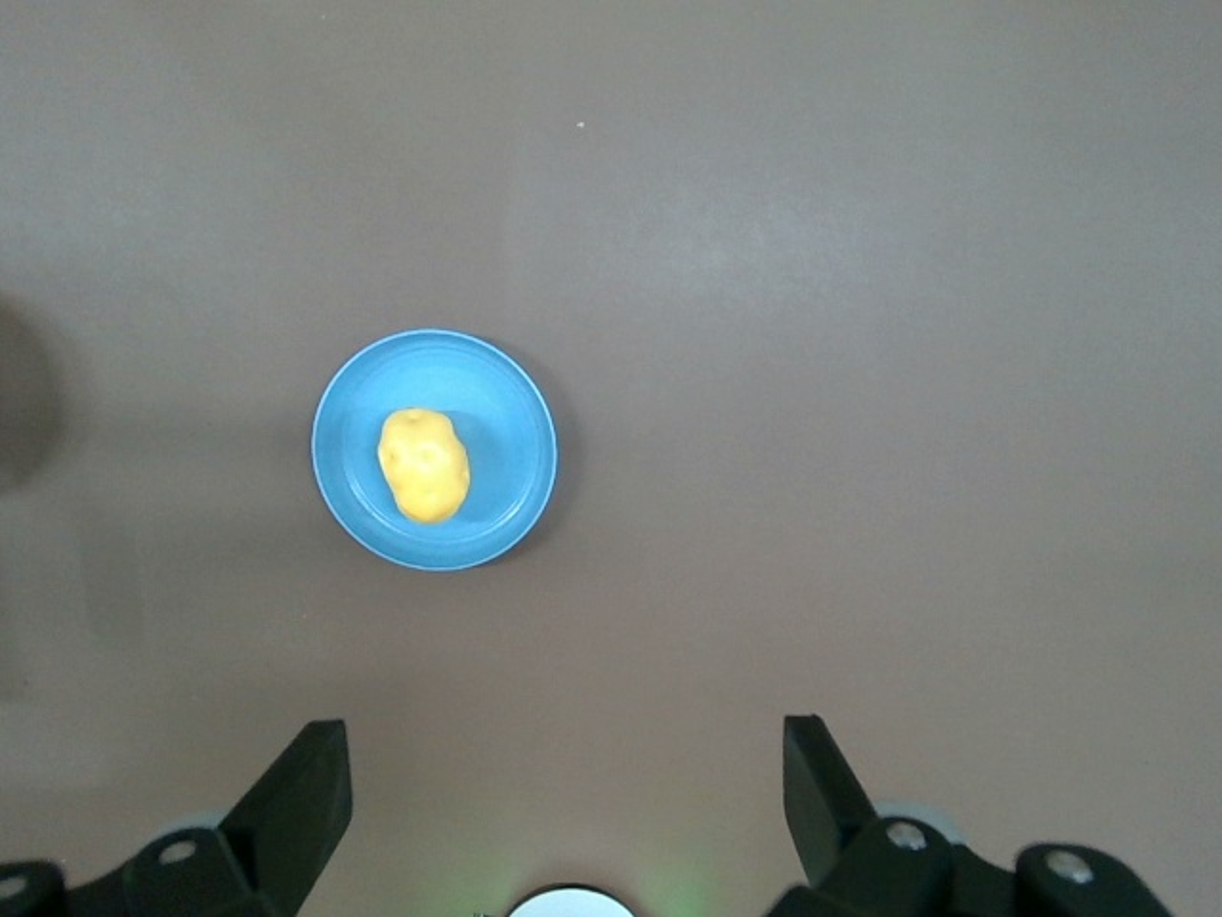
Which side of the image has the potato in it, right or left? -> left
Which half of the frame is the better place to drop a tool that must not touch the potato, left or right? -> right
